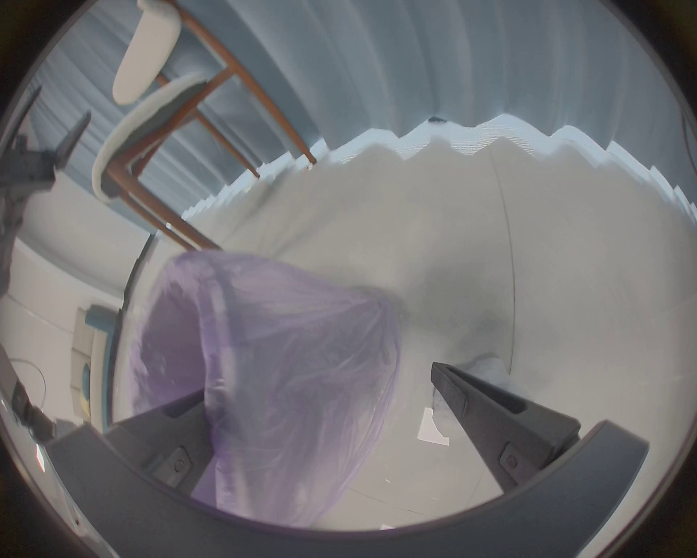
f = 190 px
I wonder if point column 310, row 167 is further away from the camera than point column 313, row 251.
Yes
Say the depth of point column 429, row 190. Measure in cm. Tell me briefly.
Depth: 33.1cm.
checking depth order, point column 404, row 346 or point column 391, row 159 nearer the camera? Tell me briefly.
That would be point column 404, row 346.
